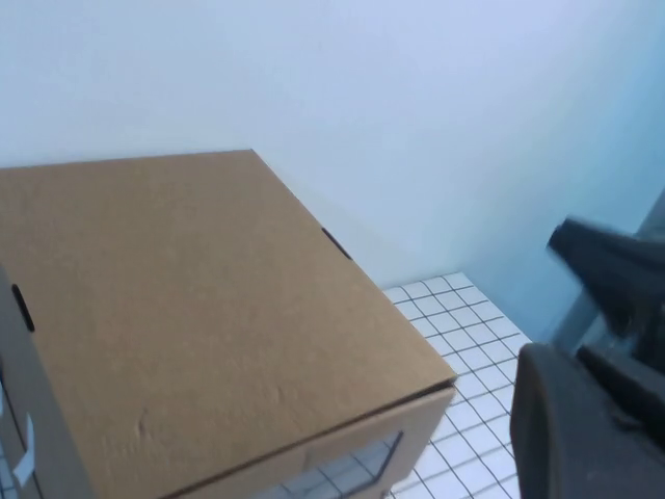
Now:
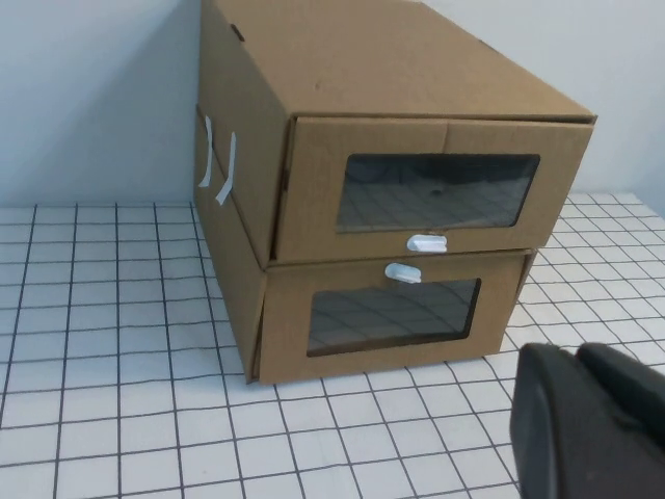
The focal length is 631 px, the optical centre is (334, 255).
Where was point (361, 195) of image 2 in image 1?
out of view
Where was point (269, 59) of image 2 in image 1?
[73, 380]
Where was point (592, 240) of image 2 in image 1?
hidden
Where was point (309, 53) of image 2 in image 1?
[125, 340]
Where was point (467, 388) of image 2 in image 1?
out of view
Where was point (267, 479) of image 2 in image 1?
out of view
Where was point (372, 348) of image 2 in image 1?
out of view
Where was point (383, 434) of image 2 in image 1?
out of view
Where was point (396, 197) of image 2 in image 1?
out of view
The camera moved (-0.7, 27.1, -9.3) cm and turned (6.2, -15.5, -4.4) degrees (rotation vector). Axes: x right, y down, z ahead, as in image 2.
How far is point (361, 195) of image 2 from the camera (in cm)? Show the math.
Same point in image 1: out of view, so can't triangulate
Depth by eye: about 49.7 cm
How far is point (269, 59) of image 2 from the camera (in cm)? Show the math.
Same point in image 1: (73, 380)
Lens distortion: small
Corrected for the turn = (73, 380) rotated by (-6.2, 15.5, 4.4) degrees = (242, 428)
Parallax in y = 428 - 59 = 369 px
Pixels from centre = 428 - 255 = 173 px
Depth = (focal length * move down - pixels from centre * move ahead) / parallax = (631 * 27.1 - 173 * (-9.3)) / 369 = (17100.1 - (-1608.9)) / 369 = 18709 / 369 = 50.7 cm
